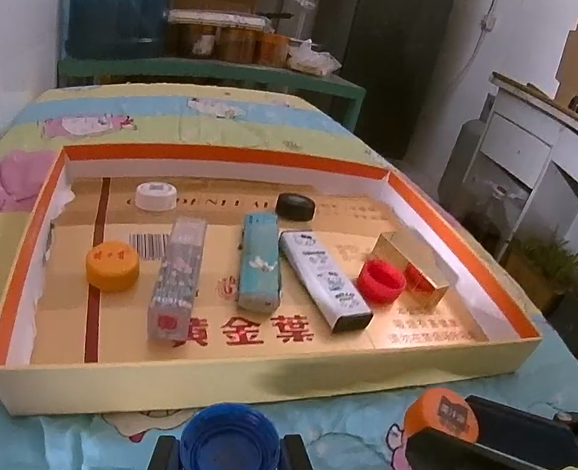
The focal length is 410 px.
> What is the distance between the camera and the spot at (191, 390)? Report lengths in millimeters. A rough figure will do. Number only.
144
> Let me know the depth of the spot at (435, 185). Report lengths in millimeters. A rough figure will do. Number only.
2268
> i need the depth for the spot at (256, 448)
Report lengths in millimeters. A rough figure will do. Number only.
113
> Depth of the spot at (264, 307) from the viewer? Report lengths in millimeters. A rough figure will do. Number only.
211
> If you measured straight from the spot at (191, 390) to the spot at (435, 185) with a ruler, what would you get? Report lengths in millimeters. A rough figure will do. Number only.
2335
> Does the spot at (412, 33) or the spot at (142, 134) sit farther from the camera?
spot at (412, 33)
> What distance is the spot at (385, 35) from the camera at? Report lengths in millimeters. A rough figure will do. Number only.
1941
